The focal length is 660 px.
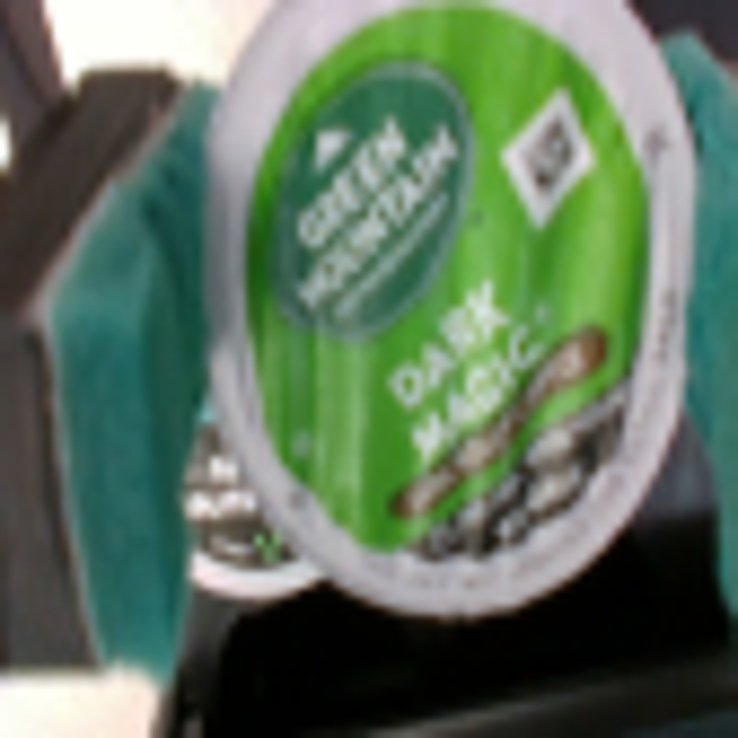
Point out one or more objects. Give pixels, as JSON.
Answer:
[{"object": "kcup", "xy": [443, 276]}]

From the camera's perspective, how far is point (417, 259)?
0.325ft

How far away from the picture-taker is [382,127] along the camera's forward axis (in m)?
0.09
